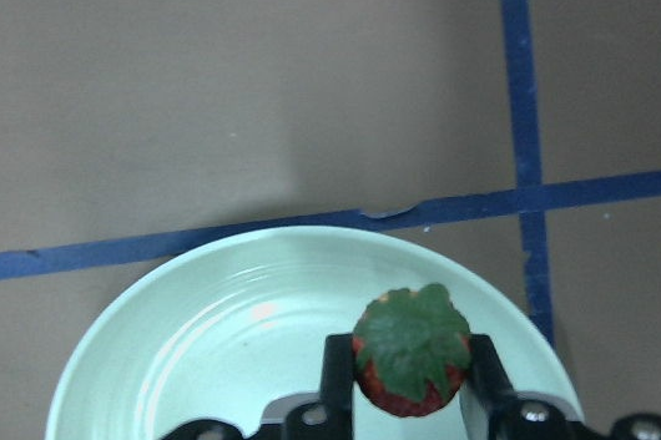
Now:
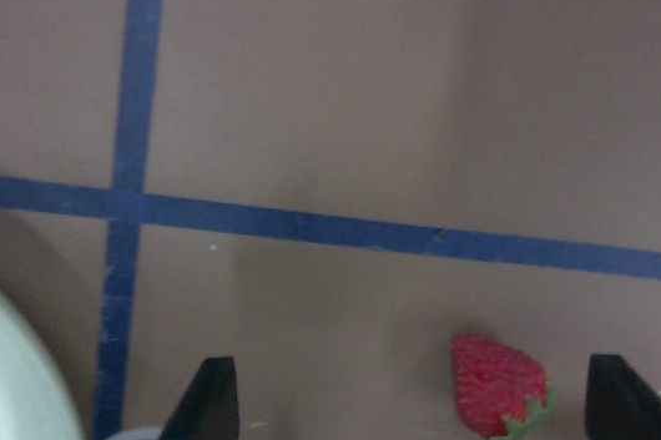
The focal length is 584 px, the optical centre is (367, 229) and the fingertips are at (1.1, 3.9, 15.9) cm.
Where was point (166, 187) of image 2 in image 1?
[560, 175]
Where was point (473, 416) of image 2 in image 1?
out of view
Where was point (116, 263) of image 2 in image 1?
[531, 248]
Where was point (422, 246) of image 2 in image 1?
out of view
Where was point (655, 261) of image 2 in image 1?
out of view
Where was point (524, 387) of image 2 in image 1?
out of view
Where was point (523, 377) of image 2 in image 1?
out of view
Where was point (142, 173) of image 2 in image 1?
[539, 169]
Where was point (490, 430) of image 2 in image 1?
out of view
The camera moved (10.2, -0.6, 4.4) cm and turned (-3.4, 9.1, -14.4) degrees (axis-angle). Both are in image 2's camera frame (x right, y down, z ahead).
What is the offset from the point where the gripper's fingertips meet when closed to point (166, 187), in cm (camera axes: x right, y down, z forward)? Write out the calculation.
Same point in image 1: (560, 175)
Lens distortion: small
Without the rotation = (560, 175) rotated by (3.4, -9.1, 14.4) degrees = (474, 180)
Shift in x = 474 − 166 = 308 px
Pixels from centre = 474 − 367 = 107 px
Depth = (focal length × move right − pixels from centre × move ahead) ÷ shift = (584 × 10.2 − 107 × 4.4) ÷ 308 = (5956.8 − 470.8) ÷ 308 = 5486 ÷ 308 = 17.8 cm
Right of the camera = (x − centre x) × depth ÷ focal length = (166 − 367) × 17.8 ÷ 584 = -6.1 cm
Down from the camera = (y − centre y) × depth ÷ focal length = (187 − 229) × 17.8 ÷ 584 = -1.3 cm
Offset = (right, down, depth) − fingertips = (-6.1, -1.3, 17.8) − (1.1, 3.9, 15.9) = (-7.2, -5.2, 1.9) cm
If I closed now, would that point be between the fingertips? no
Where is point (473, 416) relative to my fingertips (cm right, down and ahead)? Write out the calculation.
Same point in image 1: out of view, so can't triangulate
Depth by eye ≈ 18.9 cm
Right of the camera = (x − centre x) × depth ÷ focal length = (473 − 367) × 18.9 ÷ 584 = 3.4 cm
Down from the camera = (y − centre y) × depth ÷ focal length = (416 − 229) × 18.9 ÷ 584 = 6.1 cm
Offset = (right, down, depth) − fingertips = (3.4, 6.1, 18.9) − (1.1, 3.9, 15.9) = (2.3, 2.2, 3.0) cm
If I closed now, would that point be between the fingertips? no
